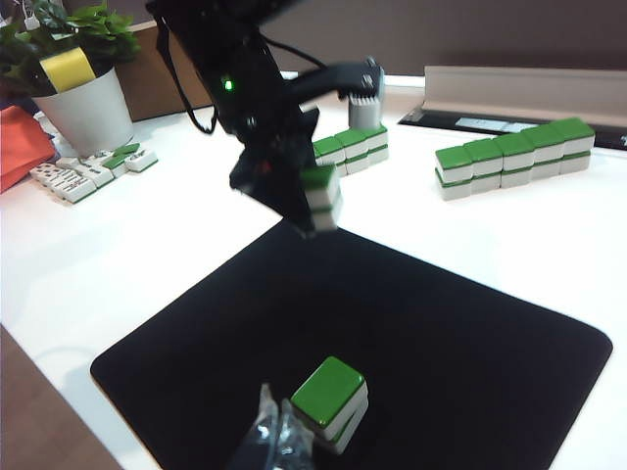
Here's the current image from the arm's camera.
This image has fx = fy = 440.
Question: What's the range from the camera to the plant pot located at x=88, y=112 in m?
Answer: 0.818 m.

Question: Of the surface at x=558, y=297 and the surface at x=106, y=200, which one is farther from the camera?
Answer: The surface at x=106, y=200.

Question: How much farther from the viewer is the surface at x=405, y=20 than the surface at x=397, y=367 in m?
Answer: 0.369 m.

